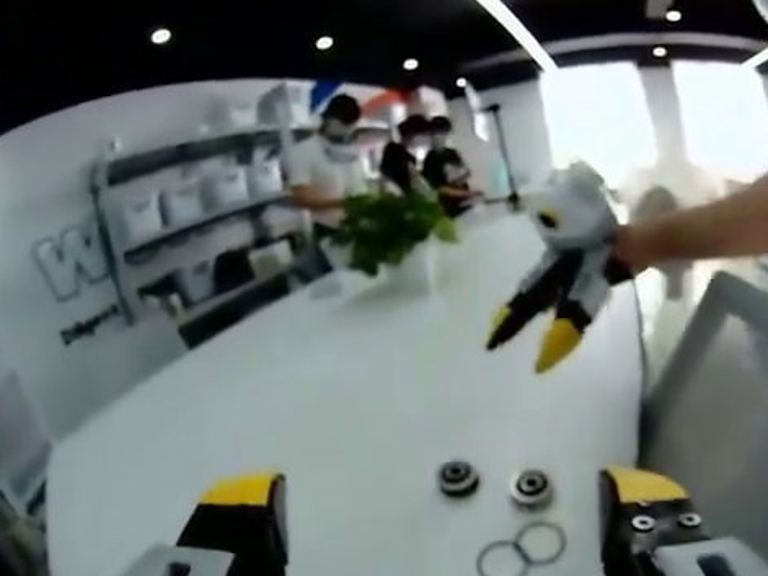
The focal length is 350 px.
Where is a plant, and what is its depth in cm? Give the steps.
Location: (385, 224)
Opposite edges: (339, 246), (438, 203)
Size in pixels = √((438 − 339)² + (246 − 203)²) = 108 px
True size ≈ 29.8 cm
Depth = focal length × true size / size in pixels = 350 × 29.8 / 108 = 96.6 cm
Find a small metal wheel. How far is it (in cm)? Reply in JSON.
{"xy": [459, 477], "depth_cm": 31.7}
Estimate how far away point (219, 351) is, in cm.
85.9
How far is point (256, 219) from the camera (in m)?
2.678
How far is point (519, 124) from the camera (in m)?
4.765
